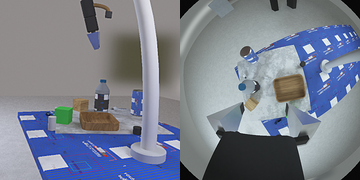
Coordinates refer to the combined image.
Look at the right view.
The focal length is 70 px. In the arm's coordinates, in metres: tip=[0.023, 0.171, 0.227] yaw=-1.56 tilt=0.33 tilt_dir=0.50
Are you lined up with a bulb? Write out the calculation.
Bulb: at (244, 76)
Going straight down, the gripper lands at: (276, 92)
Error right in the picture ≈ -0.196 m
Error up in the picture ≈ 0.096 m
Picture right, in the arm's axes = (cos(yaw), sin(yaw)) = (cos(-1.56), sin(-1.56)) = (0.011, -1.000)
Picture up, in the arm's axes = (-sin(yaw), cos(yaw)) = (1.000, 0.011)
Move = error right × picture right + error up × picture up = -0.196 × (0.011, -1.000) + 0.096 × (1.000, 0.011) = (0.094, 0.197) m
Goal = tip + move = (0.023, 0.171) + (0.094, 0.197) = (0.117, 0.368) m
Distance to move = √(0.094² + 0.197²) = 0.218 m
Lined up (within 0.02 m)? 0.218 ≥ 0.02, so no
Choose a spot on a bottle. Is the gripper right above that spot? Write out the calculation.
Bottle: at (249, 86)
Going straight down, the gripper lands at: (276, 92)
Error right in the picture ≈ -0.107 m
Error up in the picture ≈ 0.032 m
Picture right, in the arm's axes = (cos(yaw), sin(yaw)) = (cos(-1.56), sin(-1.56)) = (0.011, -1.000)
Picture up, in the arm's axes = (-sin(yaw), cos(yaw)) = (1.000, 0.011)
Move = error right × picture right + error up × picture up = -0.107 × (0.011, -1.000) + 0.032 × (1.000, 0.011) = (0.031, 0.107) m
Goal = tip + move = (0.023, 0.171) + (0.031, 0.107) = (0.054, 0.278) m
Distance to move = √(0.031² + 0.107²) = 0.111 m
Lined up (within 0.02 m)? 0.111 ≥ 0.02, so no
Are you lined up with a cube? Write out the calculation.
Cube: at (251, 103)
Going straight down, the gripper lands at: (276, 92)
Error right in the picture ≈ -0.133 m
Error up in the picture ≈ -0.063 m
Picture right, in the arm's axes = (cos(yaw), sin(yaw)) = (cos(-1.56), sin(-1.56)) = (0.011, -1.000)
Picture up, in the arm's axes = (-sin(yaw), cos(yaw)) = (1.000, 0.011)
Move = error right × picture right + error up × picture up = -0.133 × (0.011, -1.000) + (-0.063) × (1.000, 0.011) = (-0.064, 0.132) m
Goal = tip + move = (0.023, 0.171) + (-0.064, 0.132) = (-0.041, 0.303) m
Distance to move = √((-0.064)² + 0.132²) = 0.147 m
Lined up (within 0.02 m)? 0.147 ≥ 0.02, so no
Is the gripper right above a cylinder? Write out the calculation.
Cylinder: at (302, 64)
Going straight down, the gripper lands at: (276, 92)
Error right in the picture ≈ 0.147 m
Error up in the picture ≈ 0.161 m
Picture right, in the arm's axes = (cos(yaw), sin(yaw)) = (cos(-1.56), sin(-1.56)) = (0.011, -1.000)
Picture up, in the arm's axes = (-sin(yaw), cos(yaw)) = (1.000, 0.011)
Move = error right × picture right + error up × picture up = 0.147 × (0.011, -1.000) + 0.161 × (1.000, 0.011) = (0.163, -0.145) m
Goal = tip + move = (0.023, 0.171) + (0.163, -0.145) = (0.186, 0.026) m
Distance to move = √(0.163² + (-0.145)²) = 0.218 m
Lined up (within 0.02 m)? 0.218 ≥ 0.02, so no
